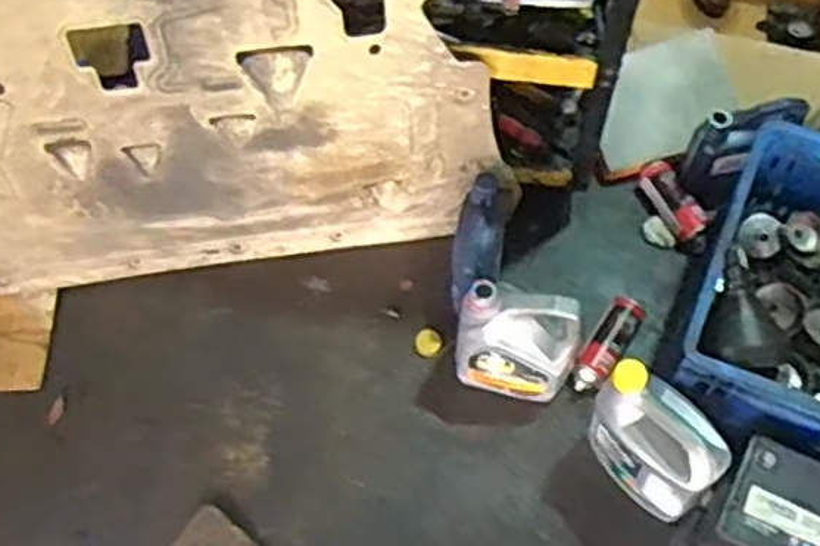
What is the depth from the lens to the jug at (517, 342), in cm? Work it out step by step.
Opposite edges: (456, 328), (577, 353)
Physical span parallel to the image plane ≈ 20.2 cm
Span in the image = √((577 - 456)² + (353 - 328)²) = 124 px
Focal length ≈ 900 px
Distance from the camera = focal length × physical span / span in the image = 900 × 20.2 / 124 = 146.6 cm
